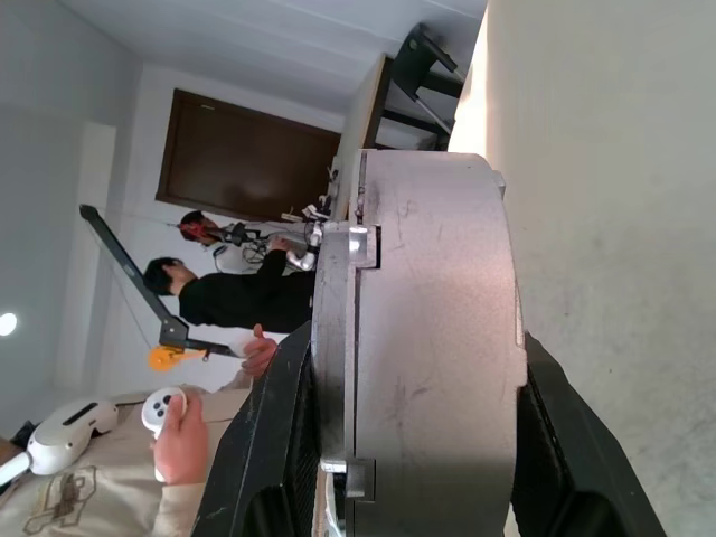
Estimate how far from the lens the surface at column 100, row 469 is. 0.602 m
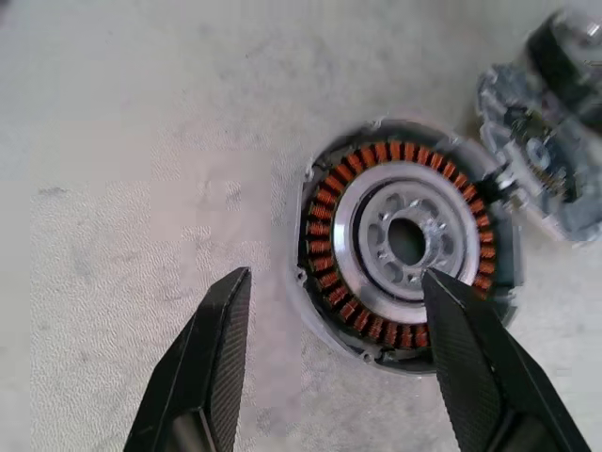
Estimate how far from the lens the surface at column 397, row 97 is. 0.178 m
